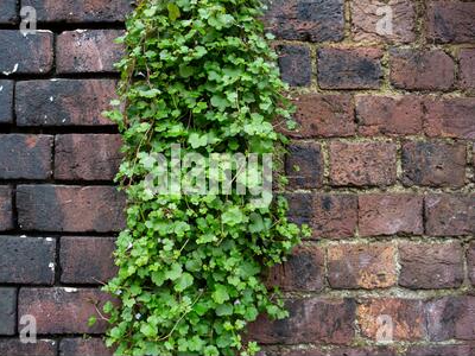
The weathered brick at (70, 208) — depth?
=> around 133 centimeters
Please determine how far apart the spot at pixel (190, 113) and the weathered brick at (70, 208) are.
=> around 23 centimeters
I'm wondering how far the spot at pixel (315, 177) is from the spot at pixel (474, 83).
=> around 29 centimeters
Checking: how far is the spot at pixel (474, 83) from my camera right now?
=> around 137 centimeters
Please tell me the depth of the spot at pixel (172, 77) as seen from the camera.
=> around 129 centimeters
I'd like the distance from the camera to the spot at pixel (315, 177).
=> around 135 centimeters
